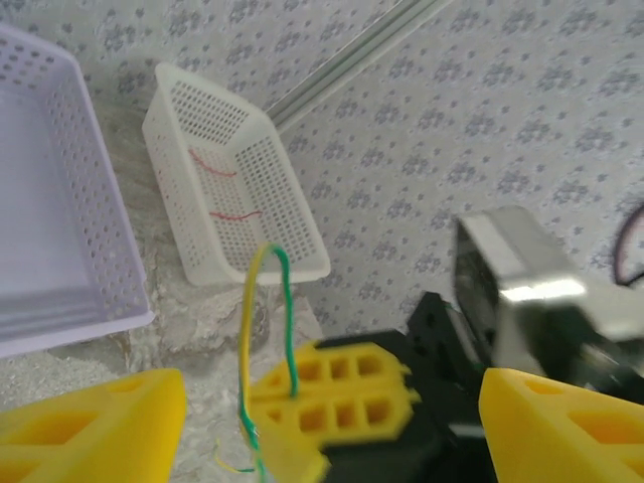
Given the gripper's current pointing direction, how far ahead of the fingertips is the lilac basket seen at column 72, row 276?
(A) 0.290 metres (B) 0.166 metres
A
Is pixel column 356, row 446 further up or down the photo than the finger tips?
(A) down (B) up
A
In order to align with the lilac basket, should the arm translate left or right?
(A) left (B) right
A
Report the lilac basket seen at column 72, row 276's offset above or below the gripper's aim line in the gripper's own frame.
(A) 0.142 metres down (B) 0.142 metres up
A
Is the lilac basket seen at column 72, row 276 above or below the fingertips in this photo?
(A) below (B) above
B
